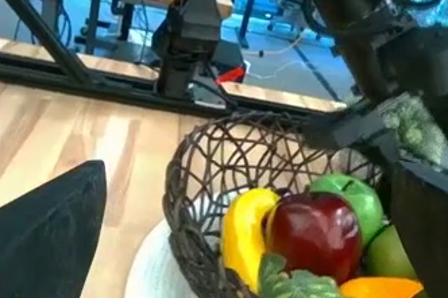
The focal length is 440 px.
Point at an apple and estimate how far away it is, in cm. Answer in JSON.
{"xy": [313, 224], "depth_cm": 34.2}
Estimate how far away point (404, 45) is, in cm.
33.4
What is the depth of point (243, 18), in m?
4.293
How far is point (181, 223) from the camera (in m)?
0.293
